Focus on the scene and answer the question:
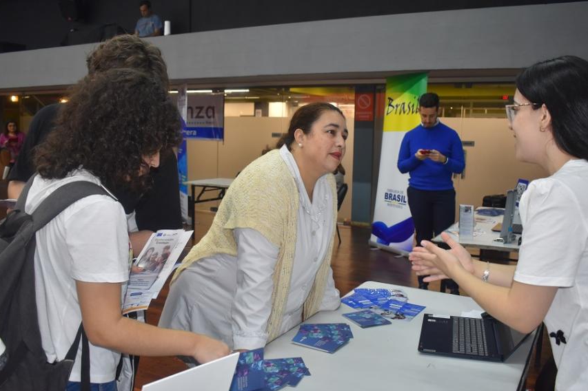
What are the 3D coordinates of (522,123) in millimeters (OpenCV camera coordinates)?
(578, -182, 1251)

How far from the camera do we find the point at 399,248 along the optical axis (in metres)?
6.06

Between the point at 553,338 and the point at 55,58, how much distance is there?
8.82m

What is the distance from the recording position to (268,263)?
1.56 metres

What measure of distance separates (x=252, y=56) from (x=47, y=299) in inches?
230

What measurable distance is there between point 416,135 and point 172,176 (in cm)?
324

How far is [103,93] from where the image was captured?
1028 millimetres

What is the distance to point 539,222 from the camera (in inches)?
43.7

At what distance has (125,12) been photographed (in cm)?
929

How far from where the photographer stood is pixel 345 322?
1777mm

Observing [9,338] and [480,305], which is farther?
[480,305]

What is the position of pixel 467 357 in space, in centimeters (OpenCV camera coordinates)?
(53, 50, 151)

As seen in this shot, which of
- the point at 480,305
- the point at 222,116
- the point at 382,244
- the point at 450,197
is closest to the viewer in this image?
the point at 480,305

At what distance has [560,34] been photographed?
15.9 feet

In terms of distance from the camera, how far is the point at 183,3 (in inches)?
331

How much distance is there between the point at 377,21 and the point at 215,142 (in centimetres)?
451

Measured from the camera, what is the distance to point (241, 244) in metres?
1.58

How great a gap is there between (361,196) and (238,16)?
11.5 ft

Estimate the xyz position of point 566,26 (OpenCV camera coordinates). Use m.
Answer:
(2.65, -1.65, 4.82)

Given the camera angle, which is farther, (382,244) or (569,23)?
(382,244)

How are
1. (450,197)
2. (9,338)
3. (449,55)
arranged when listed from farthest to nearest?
(449,55)
(450,197)
(9,338)

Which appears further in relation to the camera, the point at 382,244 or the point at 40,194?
the point at 382,244

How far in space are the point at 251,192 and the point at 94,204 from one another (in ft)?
2.32
